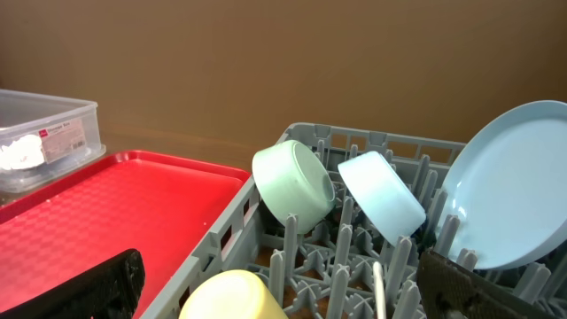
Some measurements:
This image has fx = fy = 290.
Ignore everything else; how wide is the cup seen at [391, 206]? (in mm)
51
Estimate depth: the plate seen at [505, 184]. (in mm)
313
How long is the cup seen at [391, 206], measured along its longest visible side? (in mm)
102
What distance separates the cup seen at [391, 206] from the camera? (in mm)
294
